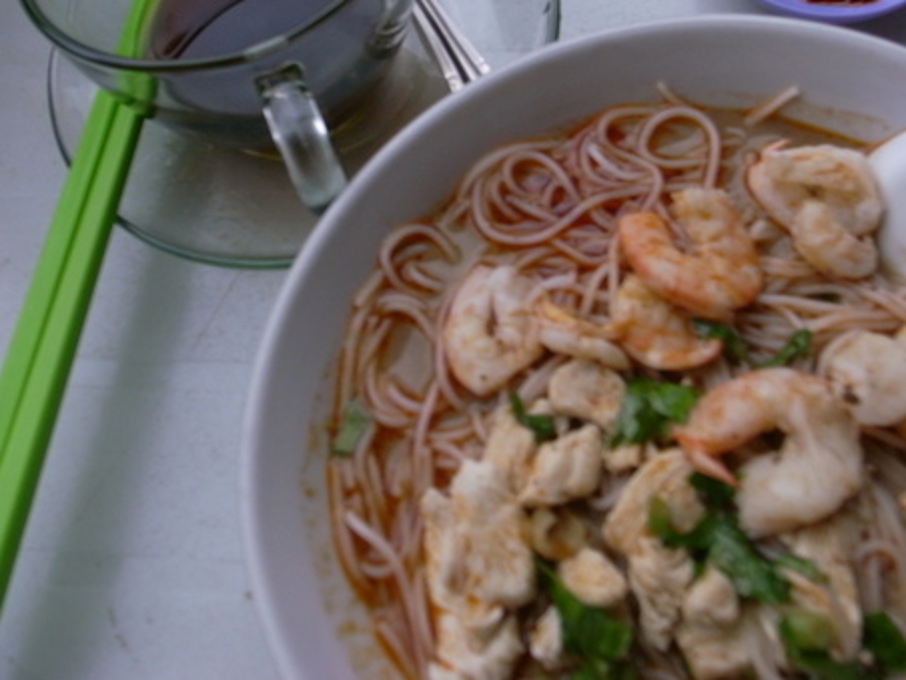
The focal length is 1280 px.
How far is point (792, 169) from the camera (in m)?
0.29
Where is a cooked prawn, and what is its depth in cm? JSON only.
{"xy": [786, 468], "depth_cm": 26.4}
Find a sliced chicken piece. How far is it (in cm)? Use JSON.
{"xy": [648, 550], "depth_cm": 26.2}
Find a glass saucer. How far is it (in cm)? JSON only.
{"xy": [257, 187], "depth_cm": 33.8}
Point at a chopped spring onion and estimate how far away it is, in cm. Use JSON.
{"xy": [728, 544], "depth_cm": 26.5}
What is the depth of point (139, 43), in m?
0.34
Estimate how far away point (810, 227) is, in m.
0.29
